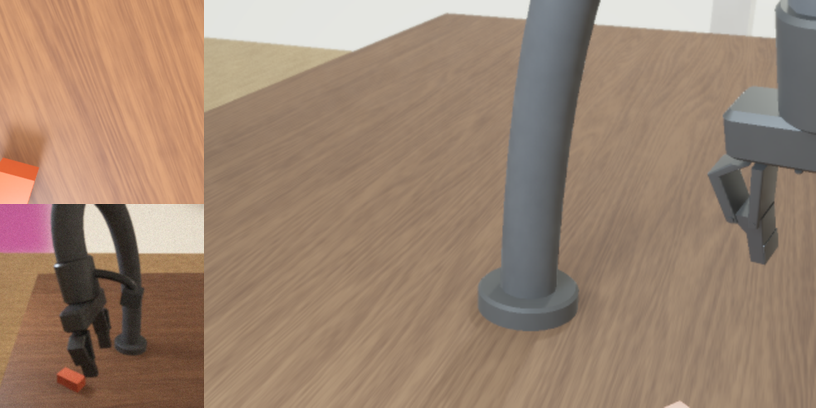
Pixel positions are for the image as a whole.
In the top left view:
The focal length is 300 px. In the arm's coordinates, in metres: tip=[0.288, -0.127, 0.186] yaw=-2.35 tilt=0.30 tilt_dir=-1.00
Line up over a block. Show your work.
Block: at (10, 191)
Where the gripper would land: (93, 96)
Offset right in the picture ≈ -0.063 m
Offset up in the picture ≈ -0.066 m
Picture right, in the arm's axes = (cos(yaw), sin(yaw)) = (cos(-2.35), sin(-2.35)) = (-0.703, -0.711)
Picture up, in the arm's axes = (-sin(yaw), cos(yaw)) = (0.711, -0.703)
Move = offset right · picture right + offset up · picture up = -0.063 · (-0.703, -0.711) + (-0.066) · (0.711, -0.703) = (-0.003, 0.091) m
New position = tip + move = (0.288, -0.127) + (-0.003, 0.091) = (0.285, -0.036) m
Length of the move = √((-0.003)² + 0.091²) = 0.091 m
Lined up before the move (within 0.02 m)? 0.091 ≥ 0.02, so no
